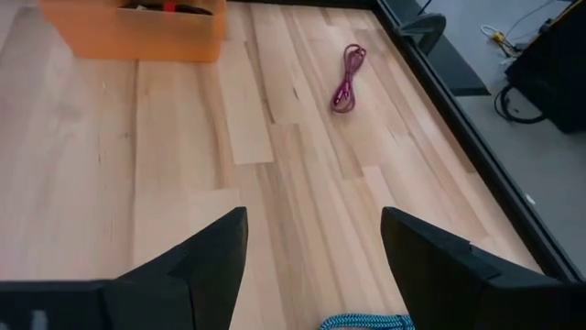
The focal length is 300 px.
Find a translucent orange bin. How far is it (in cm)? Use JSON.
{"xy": [111, 32], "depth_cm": 31.5}
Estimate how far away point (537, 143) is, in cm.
178.2
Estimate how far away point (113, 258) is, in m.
0.23
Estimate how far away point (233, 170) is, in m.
0.30
